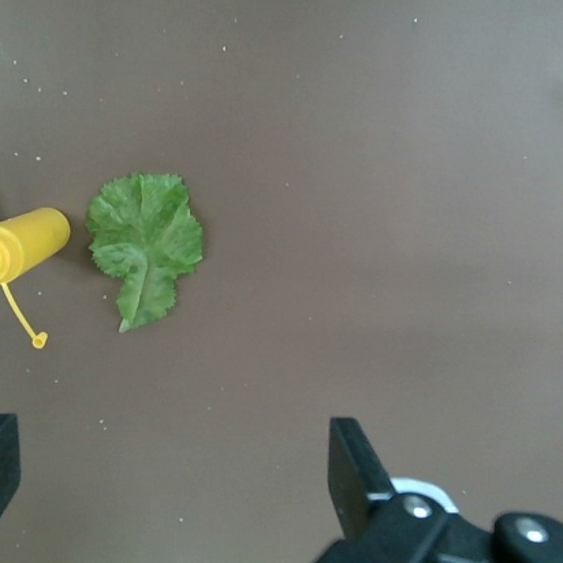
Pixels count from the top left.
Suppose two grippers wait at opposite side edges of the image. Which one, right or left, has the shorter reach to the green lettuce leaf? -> Left
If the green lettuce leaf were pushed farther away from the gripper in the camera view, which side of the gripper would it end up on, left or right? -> Left
